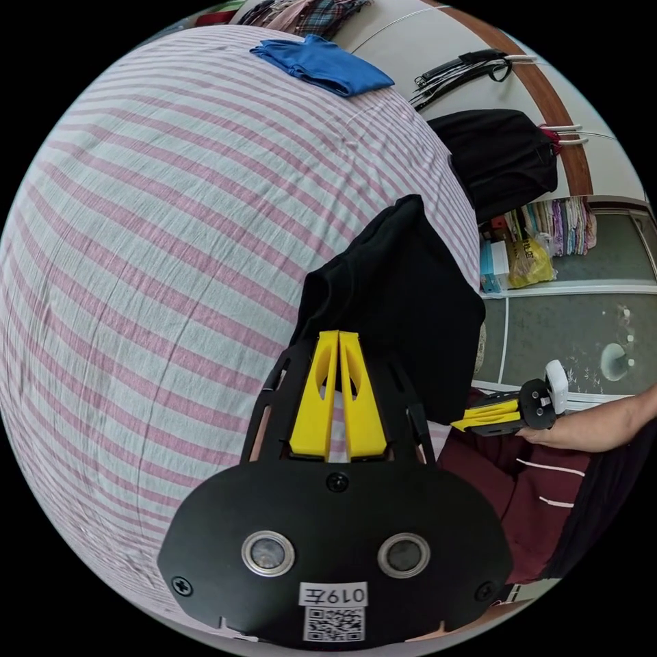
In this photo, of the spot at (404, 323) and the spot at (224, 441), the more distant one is the spot at (404, 323).
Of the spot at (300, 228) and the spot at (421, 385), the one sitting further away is the spot at (421, 385).
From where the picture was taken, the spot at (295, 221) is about 16.4 cm away.
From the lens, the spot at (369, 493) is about 4.3 cm away.
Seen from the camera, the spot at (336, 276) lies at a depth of 15.7 cm.
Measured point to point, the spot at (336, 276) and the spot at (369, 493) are 14.7 cm apart.
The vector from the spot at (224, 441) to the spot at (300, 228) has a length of 20.3 cm.
